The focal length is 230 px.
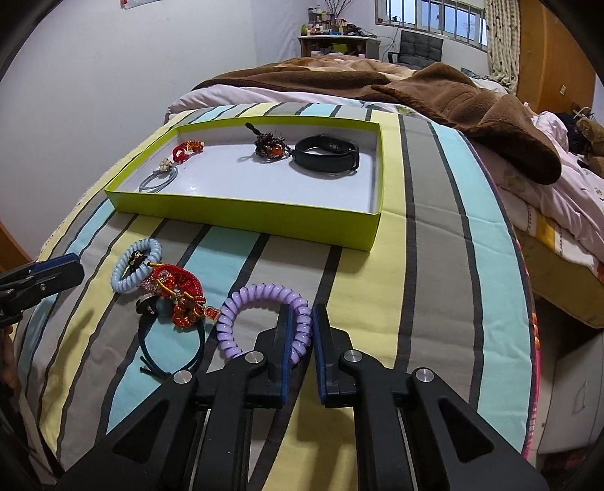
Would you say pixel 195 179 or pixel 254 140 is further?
pixel 254 140

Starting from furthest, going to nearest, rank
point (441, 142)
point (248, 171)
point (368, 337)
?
point (441, 142), point (248, 171), point (368, 337)

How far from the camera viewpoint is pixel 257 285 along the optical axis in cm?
13.6

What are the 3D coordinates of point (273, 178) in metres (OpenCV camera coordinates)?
(-0.024, -0.070, 0.206)

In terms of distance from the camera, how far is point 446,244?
148mm

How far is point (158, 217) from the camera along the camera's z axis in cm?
19.2

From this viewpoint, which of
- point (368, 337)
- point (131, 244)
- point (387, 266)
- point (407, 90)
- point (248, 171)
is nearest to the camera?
point (368, 337)

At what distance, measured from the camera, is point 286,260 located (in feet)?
0.497

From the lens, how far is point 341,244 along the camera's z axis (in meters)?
0.152

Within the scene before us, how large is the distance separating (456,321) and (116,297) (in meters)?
0.244

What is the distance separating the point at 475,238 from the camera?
0.147 metres

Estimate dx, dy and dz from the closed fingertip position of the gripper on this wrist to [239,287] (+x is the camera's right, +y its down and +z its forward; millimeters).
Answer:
(-39, -16, 12)

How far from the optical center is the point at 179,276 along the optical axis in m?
0.130

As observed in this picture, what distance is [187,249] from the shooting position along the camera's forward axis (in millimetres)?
164

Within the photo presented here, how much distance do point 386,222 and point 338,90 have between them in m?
0.629

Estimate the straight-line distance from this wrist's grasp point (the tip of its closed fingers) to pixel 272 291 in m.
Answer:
0.023

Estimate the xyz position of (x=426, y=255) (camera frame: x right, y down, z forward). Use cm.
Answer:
(8.8, 0.1, 14.4)

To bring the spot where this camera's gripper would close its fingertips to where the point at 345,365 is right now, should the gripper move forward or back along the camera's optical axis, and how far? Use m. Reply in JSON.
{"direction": "back", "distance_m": 0.056}

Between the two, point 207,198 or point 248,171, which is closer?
point 207,198

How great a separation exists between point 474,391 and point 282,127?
0.979 feet

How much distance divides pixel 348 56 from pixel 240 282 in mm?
1787

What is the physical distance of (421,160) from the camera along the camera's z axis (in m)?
0.220

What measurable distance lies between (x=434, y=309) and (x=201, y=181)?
0.231 m

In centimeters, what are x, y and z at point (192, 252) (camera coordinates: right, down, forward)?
(-8.1, -0.1, 16.1)

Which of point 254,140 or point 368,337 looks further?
point 254,140

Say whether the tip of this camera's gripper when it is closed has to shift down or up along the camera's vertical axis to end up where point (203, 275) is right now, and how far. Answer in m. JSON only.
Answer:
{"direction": "up", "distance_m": 0.022}

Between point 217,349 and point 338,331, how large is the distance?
0.070 meters
